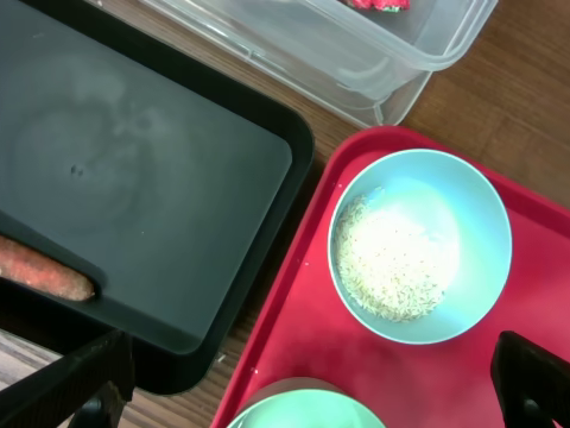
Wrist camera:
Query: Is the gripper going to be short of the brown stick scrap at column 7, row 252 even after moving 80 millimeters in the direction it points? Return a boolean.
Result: True
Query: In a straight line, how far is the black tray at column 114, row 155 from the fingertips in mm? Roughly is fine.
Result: 219
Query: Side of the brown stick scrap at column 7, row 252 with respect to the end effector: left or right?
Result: left
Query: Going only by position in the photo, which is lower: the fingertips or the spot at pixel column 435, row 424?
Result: The spot at pixel column 435, row 424
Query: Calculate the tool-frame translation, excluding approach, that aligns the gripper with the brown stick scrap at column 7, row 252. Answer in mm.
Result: left 183, then down 48
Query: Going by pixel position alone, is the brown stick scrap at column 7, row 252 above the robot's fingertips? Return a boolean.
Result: True
